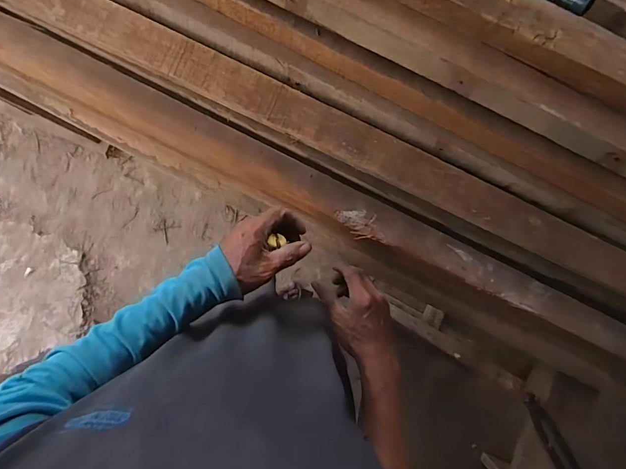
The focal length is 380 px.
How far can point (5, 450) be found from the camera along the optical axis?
0.225m

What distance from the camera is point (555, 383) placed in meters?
0.769

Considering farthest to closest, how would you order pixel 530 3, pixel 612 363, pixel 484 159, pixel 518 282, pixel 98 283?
1. pixel 98 283
2. pixel 612 363
3. pixel 518 282
4. pixel 484 159
5. pixel 530 3

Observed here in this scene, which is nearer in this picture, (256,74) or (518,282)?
(256,74)

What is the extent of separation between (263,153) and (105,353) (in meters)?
0.316

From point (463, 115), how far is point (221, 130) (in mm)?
332

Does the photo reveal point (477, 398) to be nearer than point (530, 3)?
No

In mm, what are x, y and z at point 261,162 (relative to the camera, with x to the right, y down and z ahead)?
(-75, -106, 545)

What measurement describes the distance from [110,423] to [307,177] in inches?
15.31

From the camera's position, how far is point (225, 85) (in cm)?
49.6

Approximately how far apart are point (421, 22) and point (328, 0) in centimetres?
11.4

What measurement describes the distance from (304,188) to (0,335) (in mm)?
1324

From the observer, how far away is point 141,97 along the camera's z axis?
0.530m

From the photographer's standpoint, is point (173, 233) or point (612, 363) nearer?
point (612, 363)

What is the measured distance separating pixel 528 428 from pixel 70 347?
83.2cm

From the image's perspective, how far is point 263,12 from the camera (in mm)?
461

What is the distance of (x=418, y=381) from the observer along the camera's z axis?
1.637 meters

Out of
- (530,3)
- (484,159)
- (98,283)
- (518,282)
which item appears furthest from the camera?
(98,283)

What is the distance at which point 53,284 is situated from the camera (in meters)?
1.311

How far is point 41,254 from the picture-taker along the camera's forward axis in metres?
1.320

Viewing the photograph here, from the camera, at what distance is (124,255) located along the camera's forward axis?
138.4 cm

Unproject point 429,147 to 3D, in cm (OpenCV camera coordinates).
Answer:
(16.5, -12.3, 52.6)

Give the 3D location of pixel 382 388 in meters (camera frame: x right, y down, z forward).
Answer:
(0.090, 0.200, 0.496)
